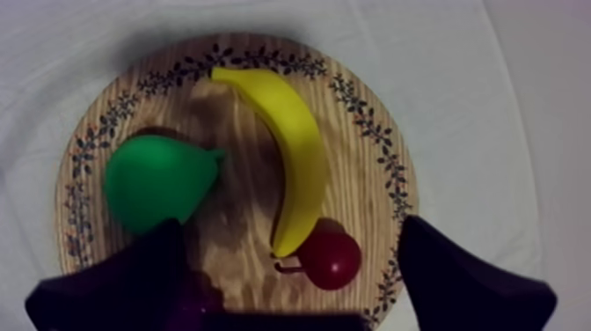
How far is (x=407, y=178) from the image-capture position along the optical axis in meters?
0.297

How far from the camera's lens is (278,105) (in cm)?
23.7

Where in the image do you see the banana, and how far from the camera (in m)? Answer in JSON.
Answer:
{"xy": [290, 150], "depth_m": 0.240}

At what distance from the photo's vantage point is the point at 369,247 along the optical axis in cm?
29.3

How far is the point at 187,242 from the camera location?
0.247 metres

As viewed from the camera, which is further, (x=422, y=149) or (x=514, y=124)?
(x=514, y=124)

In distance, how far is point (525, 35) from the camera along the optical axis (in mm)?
331

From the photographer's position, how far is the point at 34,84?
0.197 meters

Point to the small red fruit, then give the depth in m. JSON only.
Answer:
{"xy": [330, 257], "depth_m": 0.243}

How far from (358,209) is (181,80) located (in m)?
0.178

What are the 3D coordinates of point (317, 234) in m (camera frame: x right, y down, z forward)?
(0.010, 0.051, 0.253)

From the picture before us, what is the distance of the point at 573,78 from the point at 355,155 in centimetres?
28.6

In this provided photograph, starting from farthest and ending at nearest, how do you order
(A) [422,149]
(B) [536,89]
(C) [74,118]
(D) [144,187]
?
(B) [536,89], (A) [422,149], (C) [74,118], (D) [144,187]

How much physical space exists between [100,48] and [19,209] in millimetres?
141

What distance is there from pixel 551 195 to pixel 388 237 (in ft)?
0.921

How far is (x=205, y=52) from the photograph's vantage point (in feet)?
0.789

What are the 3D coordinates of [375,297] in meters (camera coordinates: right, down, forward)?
(0.065, 0.121, 0.294)

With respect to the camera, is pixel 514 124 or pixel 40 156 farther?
pixel 514 124

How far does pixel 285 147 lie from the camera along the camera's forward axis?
243mm
